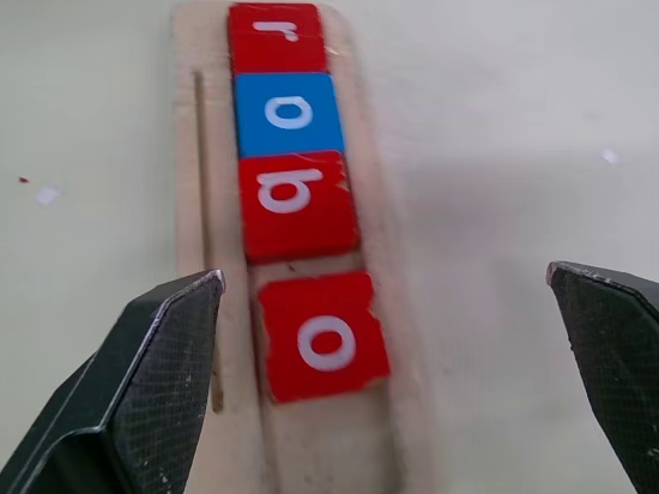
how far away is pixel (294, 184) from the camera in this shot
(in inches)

5.5 in

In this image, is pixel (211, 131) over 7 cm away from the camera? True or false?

True

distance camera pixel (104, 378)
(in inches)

2.4 in

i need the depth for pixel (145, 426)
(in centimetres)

6.4 cm

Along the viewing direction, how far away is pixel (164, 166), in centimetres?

14.3 cm

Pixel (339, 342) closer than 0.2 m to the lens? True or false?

True

